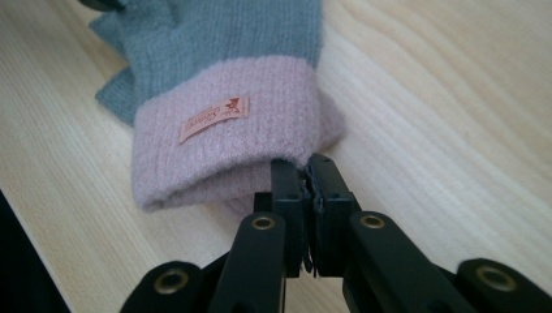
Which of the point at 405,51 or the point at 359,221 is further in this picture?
the point at 405,51

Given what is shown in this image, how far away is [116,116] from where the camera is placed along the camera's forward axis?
6.53 inches

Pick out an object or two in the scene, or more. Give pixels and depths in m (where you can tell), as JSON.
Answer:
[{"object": "small tan label", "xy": [215, 118]}, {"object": "pink cuff", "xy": [228, 138], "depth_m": 0.106}]

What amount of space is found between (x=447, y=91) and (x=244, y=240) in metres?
0.157

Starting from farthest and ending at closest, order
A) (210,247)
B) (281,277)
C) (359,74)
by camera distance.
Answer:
(359,74), (210,247), (281,277)

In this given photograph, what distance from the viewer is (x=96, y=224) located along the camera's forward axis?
0.153 m

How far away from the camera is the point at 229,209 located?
5.98 inches

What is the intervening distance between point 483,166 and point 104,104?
0.711 ft

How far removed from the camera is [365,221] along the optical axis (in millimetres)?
70

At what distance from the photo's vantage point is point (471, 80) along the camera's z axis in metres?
0.165

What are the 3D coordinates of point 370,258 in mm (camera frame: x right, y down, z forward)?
(19, 21, 57)

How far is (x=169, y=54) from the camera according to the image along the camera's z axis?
0.514 ft

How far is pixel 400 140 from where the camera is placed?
0.158 m

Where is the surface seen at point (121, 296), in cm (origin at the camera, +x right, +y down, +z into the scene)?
(-7.9, 7.2, 14.4)

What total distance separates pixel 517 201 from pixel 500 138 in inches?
1.35

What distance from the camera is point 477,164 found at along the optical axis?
153 mm

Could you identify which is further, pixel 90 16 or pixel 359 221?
pixel 90 16

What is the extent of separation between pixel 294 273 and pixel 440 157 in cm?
12.1
